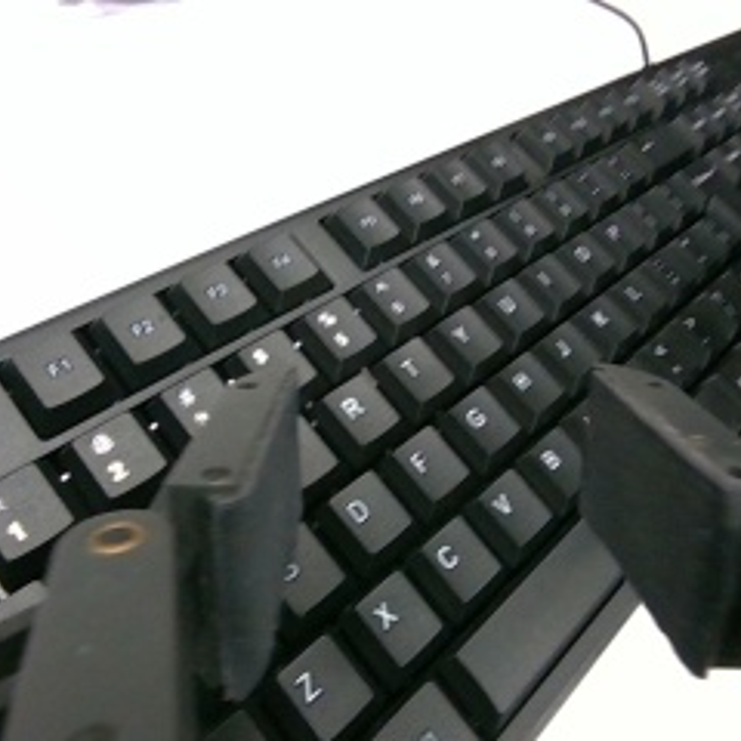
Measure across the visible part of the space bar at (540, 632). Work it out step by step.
Real span: about 1.5 cm
Opposite edges: (507, 601), (559, 650)
Apparent span = sqrt((559 - 507)^2 + (650 - 601)^2) = 71 px
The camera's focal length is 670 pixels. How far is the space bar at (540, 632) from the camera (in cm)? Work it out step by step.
Depth = focal length * real span / apparent span = 670 * 1.5 / 71 = 14.2 cm
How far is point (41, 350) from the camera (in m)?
0.133
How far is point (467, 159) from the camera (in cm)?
20.8
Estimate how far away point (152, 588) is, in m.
0.061
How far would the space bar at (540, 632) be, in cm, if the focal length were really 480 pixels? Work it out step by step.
Depth = focal length * real span / apparent span = 480 * 1.5 / 71 = 10.1 cm
